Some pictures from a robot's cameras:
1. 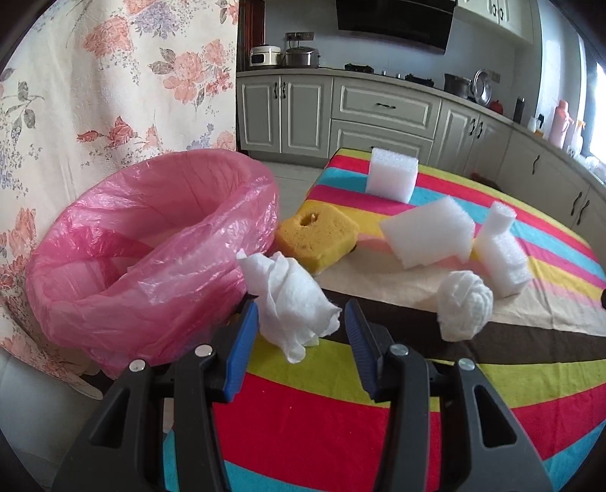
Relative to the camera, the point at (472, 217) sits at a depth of 28 centimeters.
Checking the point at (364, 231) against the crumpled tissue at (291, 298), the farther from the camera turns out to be the point at (364, 231).
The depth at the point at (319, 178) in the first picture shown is 35 centimeters.
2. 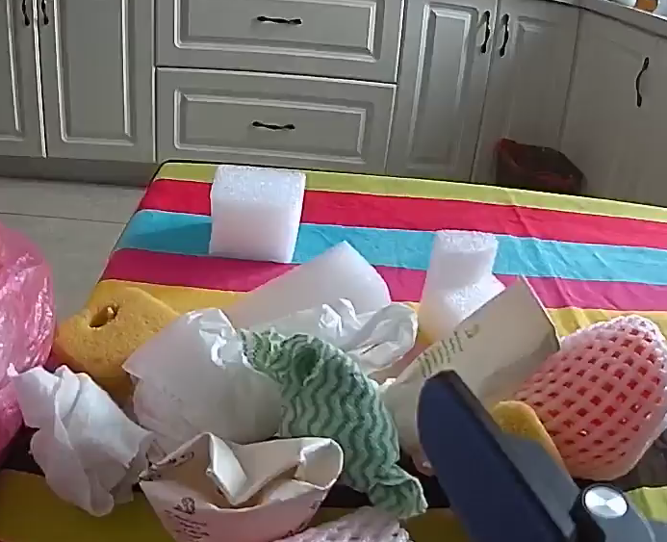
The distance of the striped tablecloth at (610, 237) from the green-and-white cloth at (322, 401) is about 45 centimeters.
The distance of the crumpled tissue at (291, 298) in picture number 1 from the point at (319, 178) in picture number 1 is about 26 centimeters.
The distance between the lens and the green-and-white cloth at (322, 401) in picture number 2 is 24 centimeters.
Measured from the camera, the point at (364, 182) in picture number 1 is 34 centimeters away.
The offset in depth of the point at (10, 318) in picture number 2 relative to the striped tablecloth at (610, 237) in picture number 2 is -33 centimeters.
